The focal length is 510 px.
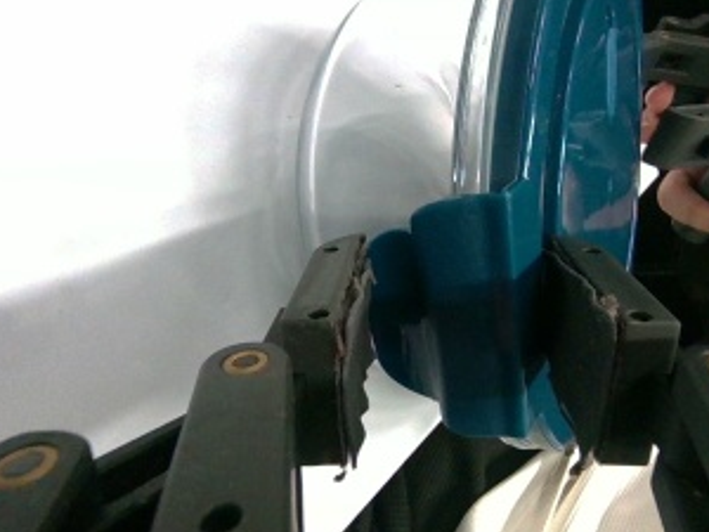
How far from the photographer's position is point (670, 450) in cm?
6.4

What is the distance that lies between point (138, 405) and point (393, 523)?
0.146 m

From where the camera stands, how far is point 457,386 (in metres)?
0.099

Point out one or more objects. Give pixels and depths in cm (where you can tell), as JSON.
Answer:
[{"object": "blue clip", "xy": [464, 322], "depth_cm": 9.4}, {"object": "white table", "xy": [86, 157], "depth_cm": 12.7}, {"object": "blue lid", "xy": [563, 131]}, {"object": "clear bowl", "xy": [393, 131]}]

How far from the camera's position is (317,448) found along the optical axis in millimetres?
80

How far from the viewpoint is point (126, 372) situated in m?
0.121

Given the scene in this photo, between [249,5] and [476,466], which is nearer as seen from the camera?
[249,5]

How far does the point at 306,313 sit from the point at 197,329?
66mm

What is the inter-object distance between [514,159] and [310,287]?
45mm

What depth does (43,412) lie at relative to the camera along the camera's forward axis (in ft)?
0.357

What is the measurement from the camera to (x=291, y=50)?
0.185m

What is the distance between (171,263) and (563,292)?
0.096 m

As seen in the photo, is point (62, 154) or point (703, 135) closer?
point (62, 154)

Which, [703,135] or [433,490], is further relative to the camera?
[433,490]

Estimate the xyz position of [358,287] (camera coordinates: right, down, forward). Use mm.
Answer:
(1, 4, 91)

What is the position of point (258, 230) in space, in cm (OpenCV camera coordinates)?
(-2.8, -1.1, 15.5)

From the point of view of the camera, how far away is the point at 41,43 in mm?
127

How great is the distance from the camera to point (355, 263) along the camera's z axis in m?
0.096
